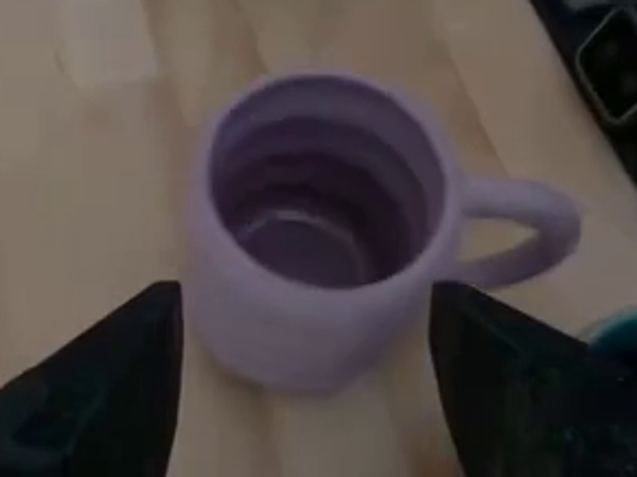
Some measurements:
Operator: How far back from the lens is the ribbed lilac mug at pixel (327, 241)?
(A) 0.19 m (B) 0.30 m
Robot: (B)
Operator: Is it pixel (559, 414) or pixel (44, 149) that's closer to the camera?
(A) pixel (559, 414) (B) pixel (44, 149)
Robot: (A)
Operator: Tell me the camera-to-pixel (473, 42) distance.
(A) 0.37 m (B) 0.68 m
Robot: (A)
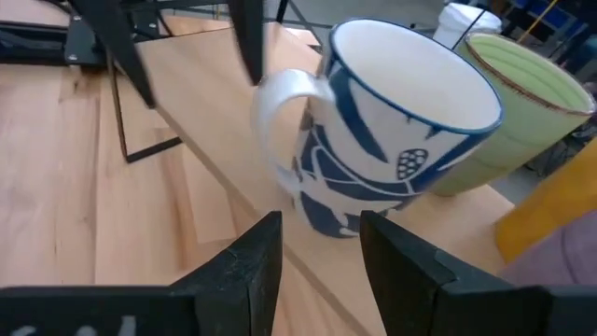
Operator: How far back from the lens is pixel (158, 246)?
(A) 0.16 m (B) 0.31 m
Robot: (B)
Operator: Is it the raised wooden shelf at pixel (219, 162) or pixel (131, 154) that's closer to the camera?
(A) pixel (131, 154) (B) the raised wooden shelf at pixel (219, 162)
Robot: (B)
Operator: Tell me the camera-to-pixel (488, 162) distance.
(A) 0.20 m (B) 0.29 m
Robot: (A)
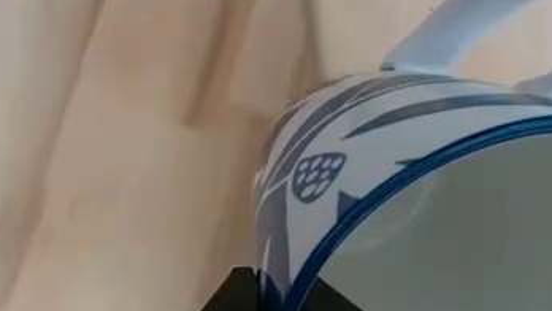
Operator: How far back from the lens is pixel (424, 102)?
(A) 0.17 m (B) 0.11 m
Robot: (B)
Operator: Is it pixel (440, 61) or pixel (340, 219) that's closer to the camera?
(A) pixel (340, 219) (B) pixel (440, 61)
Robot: (A)
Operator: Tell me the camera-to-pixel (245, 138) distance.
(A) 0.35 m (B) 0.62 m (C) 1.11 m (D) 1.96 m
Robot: (A)
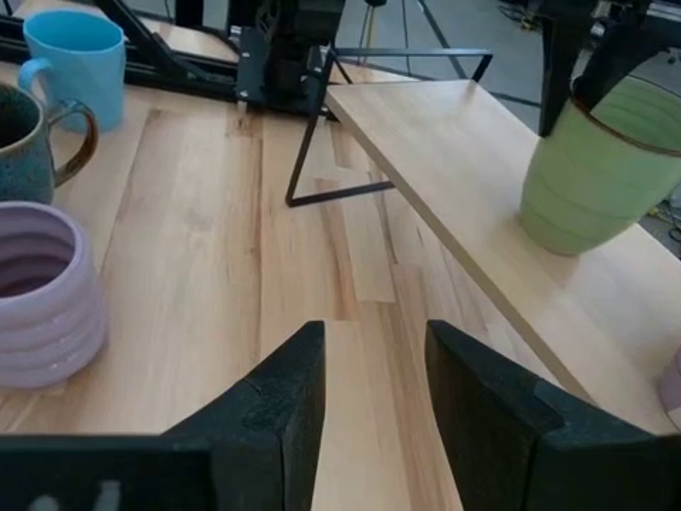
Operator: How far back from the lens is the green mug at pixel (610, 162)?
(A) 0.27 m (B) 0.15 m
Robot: (A)
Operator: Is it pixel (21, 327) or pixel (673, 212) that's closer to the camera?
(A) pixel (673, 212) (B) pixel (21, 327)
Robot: (B)
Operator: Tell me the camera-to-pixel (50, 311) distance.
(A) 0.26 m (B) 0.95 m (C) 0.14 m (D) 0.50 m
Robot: (A)
